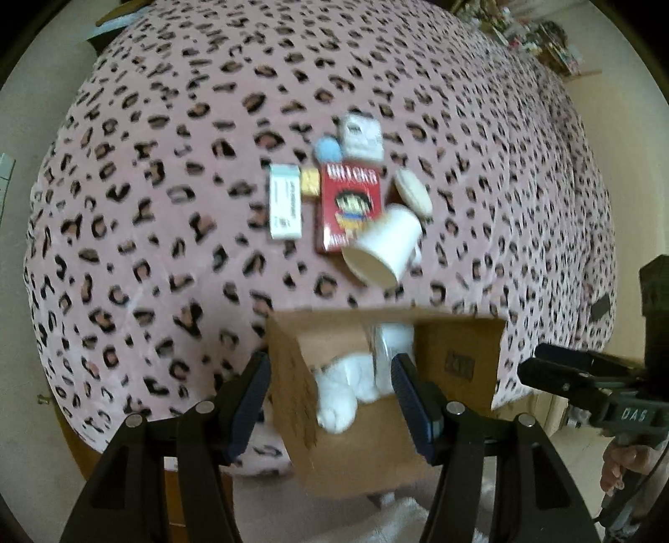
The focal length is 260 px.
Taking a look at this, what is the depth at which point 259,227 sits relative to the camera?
12.18 inches

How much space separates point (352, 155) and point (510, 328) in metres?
0.458

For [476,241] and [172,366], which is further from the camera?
[476,241]

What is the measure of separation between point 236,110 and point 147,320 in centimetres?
32.2

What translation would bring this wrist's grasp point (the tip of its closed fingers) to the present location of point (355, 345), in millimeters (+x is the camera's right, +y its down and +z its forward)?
(32, 49, 200)

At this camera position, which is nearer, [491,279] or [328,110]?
[328,110]

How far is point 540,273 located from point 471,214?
0.290 meters

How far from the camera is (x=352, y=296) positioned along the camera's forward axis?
34.1cm

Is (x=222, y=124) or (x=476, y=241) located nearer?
(x=222, y=124)

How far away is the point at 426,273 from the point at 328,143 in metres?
0.240

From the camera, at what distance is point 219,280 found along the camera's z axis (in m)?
0.296

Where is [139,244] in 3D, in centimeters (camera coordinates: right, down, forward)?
(-25.4, -4.9, 26.4)

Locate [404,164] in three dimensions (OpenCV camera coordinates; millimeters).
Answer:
(118, -189, 368)

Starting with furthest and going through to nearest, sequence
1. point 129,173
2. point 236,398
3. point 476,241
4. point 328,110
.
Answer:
1. point 476,241
2. point 328,110
3. point 129,173
4. point 236,398

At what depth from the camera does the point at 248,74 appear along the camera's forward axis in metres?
0.297

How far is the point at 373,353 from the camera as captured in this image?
0.335m

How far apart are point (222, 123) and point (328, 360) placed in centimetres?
36.4

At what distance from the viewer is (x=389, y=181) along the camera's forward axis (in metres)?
0.357

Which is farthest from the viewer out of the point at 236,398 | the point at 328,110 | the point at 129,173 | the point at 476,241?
the point at 476,241

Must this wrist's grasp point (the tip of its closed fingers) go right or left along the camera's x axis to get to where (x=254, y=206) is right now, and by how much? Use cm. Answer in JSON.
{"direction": "left", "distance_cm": 9.9}

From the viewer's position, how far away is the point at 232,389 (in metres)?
0.084

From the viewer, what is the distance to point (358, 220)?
1.024ft

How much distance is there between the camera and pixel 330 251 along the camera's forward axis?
0.332 meters

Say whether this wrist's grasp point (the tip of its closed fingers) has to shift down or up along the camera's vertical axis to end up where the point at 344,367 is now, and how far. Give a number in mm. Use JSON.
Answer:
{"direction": "down", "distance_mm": 73}

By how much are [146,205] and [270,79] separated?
0.271 m

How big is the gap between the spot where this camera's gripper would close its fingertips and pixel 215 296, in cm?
21.9

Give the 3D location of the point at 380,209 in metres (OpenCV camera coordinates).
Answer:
(0.064, -0.094, 0.318)
